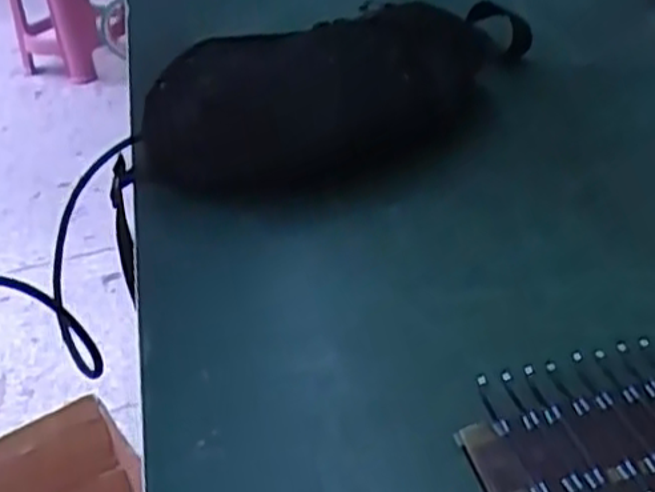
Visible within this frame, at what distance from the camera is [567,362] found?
1.298 ft

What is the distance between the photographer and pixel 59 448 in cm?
108.2

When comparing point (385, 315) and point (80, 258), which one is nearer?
point (385, 315)

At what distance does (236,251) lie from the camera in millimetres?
513

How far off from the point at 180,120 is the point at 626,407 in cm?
34.1

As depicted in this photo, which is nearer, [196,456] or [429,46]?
[196,456]

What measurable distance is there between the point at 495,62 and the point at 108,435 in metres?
0.739

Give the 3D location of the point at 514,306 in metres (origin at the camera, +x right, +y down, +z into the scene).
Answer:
(0.097, 0.031, 0.438)

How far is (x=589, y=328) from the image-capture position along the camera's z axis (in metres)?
0.411

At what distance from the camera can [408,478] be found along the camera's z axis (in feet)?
1.151

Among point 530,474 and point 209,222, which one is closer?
point 530,474

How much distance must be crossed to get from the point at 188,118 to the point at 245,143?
42 millimetres

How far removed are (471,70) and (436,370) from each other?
0.292m

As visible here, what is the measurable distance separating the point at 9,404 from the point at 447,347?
1334 millimetres

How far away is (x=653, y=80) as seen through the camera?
0.662 meters

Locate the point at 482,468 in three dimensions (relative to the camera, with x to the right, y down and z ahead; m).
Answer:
(0.064, 0.091, 0.349)

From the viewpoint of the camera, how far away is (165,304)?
0.467m

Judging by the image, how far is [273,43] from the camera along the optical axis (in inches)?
24.80

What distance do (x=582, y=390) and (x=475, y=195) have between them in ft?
0.561

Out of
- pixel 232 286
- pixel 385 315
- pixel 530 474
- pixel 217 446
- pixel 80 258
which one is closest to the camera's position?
pixel 530 474

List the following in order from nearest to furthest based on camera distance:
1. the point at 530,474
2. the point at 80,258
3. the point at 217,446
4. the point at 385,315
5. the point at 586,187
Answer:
1. the point at 530,474
2. the point at 217,446
3. the point at 385,315
4. the point at 586,187
5. the point at 80,258

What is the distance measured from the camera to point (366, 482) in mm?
352

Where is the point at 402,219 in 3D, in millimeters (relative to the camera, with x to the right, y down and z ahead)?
(46, -16, 513)
